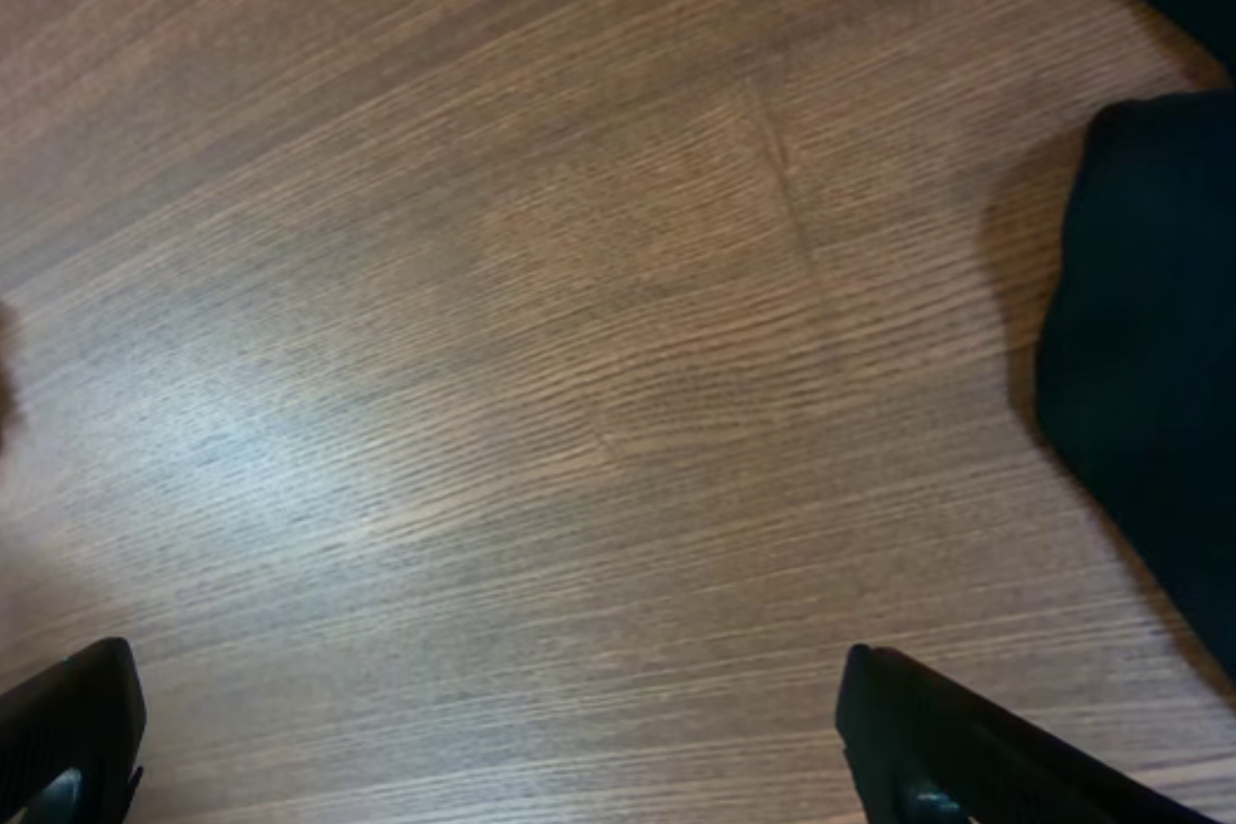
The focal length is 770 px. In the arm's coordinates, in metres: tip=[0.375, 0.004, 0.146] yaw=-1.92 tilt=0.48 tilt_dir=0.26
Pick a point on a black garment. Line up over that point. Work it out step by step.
Black garment: at (1154, 365)
Where the gripper would land: (650, 491)
Gap right in the picture ≈ 0.129 m
Gap up in the picture ≈ 0.040 m
Picture right, in the arm's axes = (cos(yaw), sin(yaw)) = (cos(-1.92), sin(-1.92)) = (-0.342, -0.940)
Picture up, in the arm's axes = (-sin(yaw), cos(yaw)) = (0.940, -0.342)
Move = gap right * picture right + gap up * picture up = 0.129 * (-0.342, -0.940) + 0.040 * (0.940, -0.342) = (-0.007, -0.135) m
Goal = tip + move = (0.375, 0.004) + (-0.007, -0.135) = (0.368, -0.131) m
Distance to move = sqrt((-0.007)^2 + (-0.135)^2) = 0.135 m
Lined up before moving (within 0.02 m)? 0.135 >= 0.02, so no
